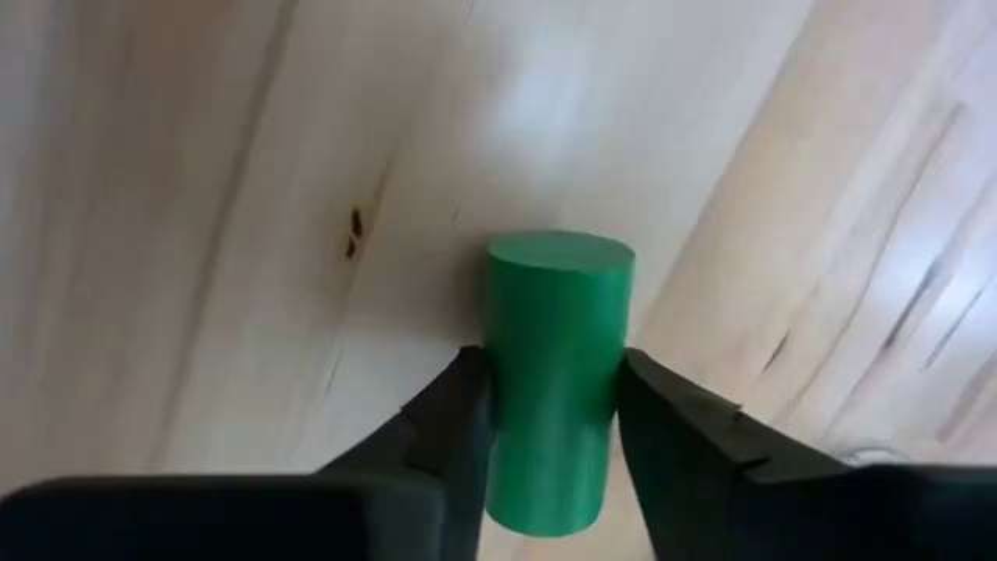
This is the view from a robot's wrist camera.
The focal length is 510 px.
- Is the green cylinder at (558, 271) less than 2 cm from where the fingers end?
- no
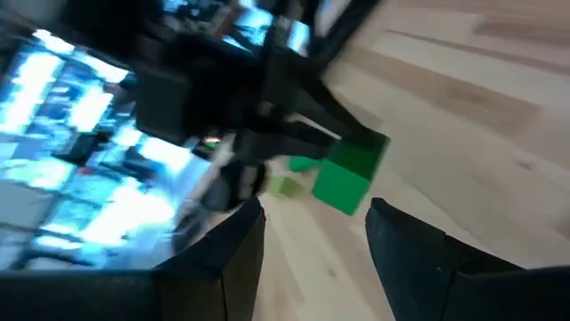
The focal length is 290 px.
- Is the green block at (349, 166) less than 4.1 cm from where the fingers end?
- no
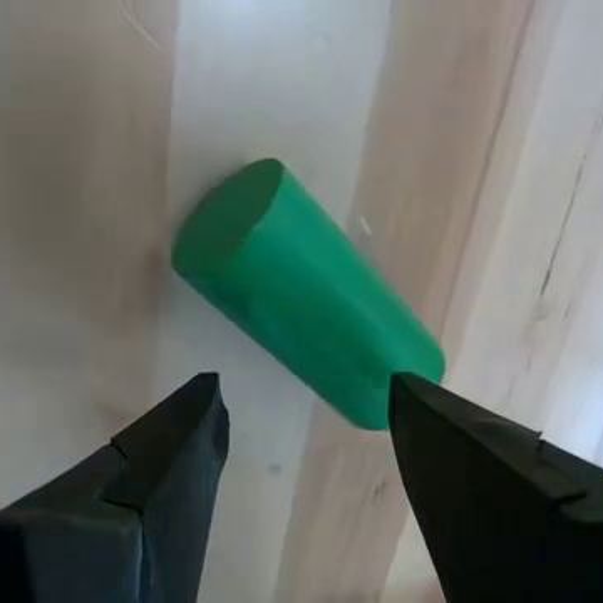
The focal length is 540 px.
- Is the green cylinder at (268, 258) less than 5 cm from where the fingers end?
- yes
